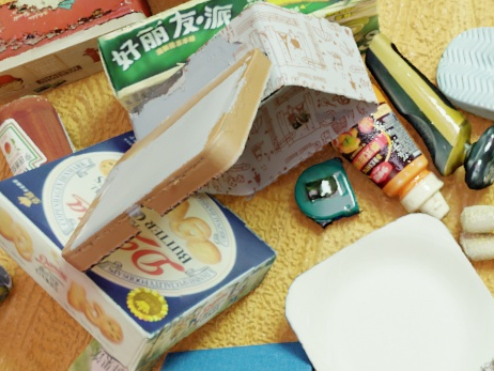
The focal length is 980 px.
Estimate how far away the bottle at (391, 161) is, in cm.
87.3
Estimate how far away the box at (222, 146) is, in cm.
76.7
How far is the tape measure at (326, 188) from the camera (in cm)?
88.5
